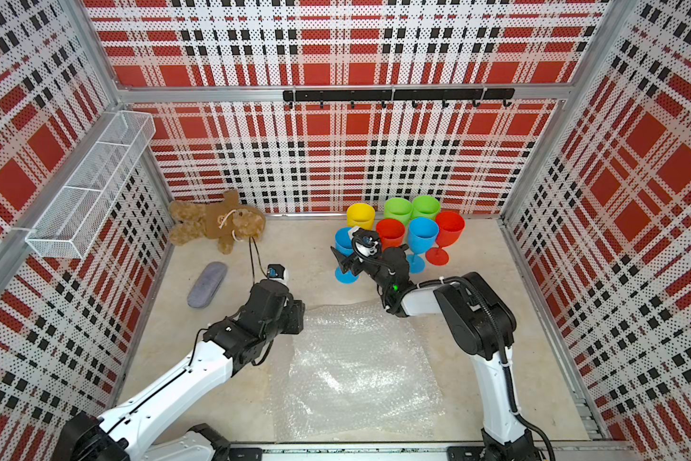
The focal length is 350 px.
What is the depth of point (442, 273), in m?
1.09
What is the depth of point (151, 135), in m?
0.92
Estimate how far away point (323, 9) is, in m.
0.78
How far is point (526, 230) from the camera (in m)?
1.17
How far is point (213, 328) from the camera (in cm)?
58.2
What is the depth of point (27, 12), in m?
0.67
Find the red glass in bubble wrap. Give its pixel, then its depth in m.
(449, 226), 0.989 m
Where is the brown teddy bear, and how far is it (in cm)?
(228, 222), 111.6 cm
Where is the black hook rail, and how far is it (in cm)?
(477, 95), 90.4 cm
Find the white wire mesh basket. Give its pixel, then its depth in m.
(68, 229), 0.696 m
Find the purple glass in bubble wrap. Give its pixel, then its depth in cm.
(209, 279), 103.5 cm
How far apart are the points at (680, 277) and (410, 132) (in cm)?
69.3
